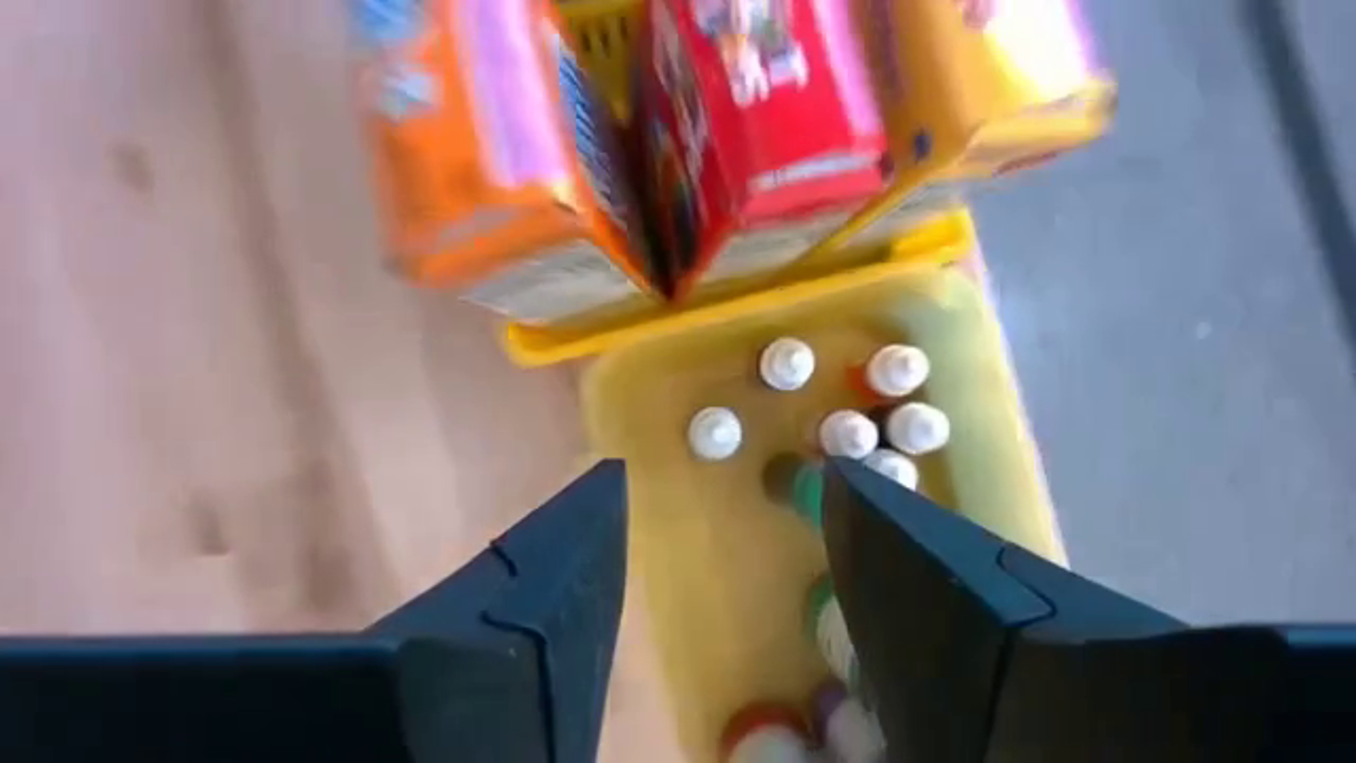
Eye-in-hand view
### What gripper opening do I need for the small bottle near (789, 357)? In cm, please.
around 1.9 centimetres

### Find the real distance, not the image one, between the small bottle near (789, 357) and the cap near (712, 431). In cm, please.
around 3.7 centimetres

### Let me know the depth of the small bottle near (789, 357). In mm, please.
around 229 millimetres

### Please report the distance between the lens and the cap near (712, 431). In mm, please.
around 240 millimetres

